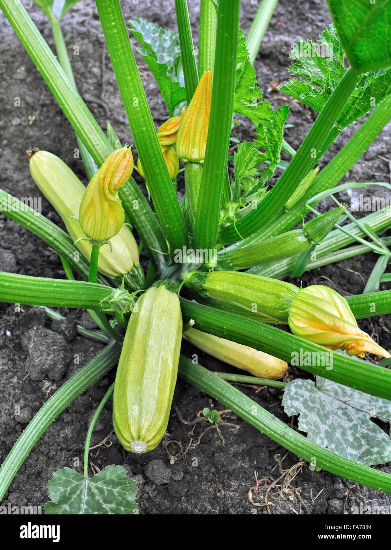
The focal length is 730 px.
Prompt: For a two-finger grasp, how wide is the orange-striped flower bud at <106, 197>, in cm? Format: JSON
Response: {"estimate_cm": 3.7}

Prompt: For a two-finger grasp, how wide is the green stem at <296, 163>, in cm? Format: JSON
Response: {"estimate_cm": 2.2}

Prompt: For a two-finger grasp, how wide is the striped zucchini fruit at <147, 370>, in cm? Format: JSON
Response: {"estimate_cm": 6.4}

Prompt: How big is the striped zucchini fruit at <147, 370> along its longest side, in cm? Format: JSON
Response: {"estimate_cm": 18.4}

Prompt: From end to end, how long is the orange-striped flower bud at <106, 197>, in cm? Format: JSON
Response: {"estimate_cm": 9.8}

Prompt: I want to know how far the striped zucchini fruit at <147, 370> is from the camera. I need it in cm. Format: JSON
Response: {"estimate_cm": 78.6}

